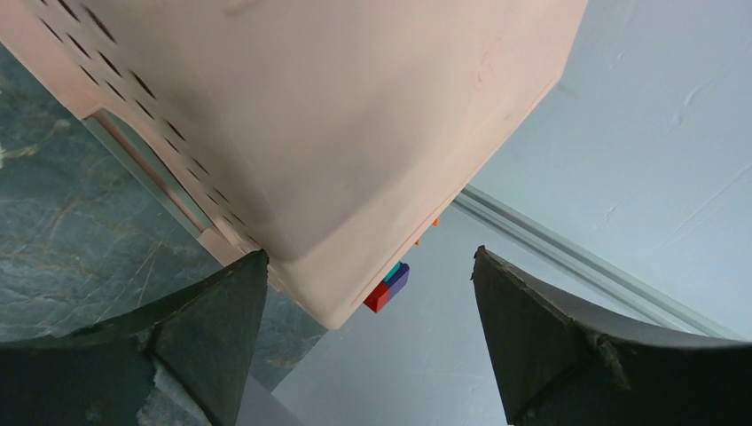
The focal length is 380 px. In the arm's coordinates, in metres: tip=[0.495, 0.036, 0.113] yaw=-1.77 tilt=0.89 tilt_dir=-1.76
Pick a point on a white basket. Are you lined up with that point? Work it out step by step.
White basket: pixel (322, 113)
Going straight down, the gripper lands at: (334, 232)
Offset right in the picture ~ 0.006 m (as if seen from straight overhead; perspective puts the point's pixel left of the landing spot)
Offset up in the picture ~ 0.053 m
Picture right, in the arm's axes = (cos(yaw), sin(yaw)) = (cos(-1.77), sin(-1.77)) = (-0.198, -0.980)
Picture up, in the arm's axes = (-sin(yaw), cos(yaw)) = (0.980, -0.198)
Move = offset right * picture right + offset up * picture up = 0.006 * (-0.198, -0.980) + 0.053 * (0.980, -0.198) = (0.051, -0.016) m
Goal = tip + move = (0.495, 0.036) + (0.051, -0.016) = (0.546, 0.020) m
Length of the move = sqrt(0.051**2 + (-0.016)**2) = 0.053 m
Lined up (within 0.02 m)? 0.053 >= 0.02, so no
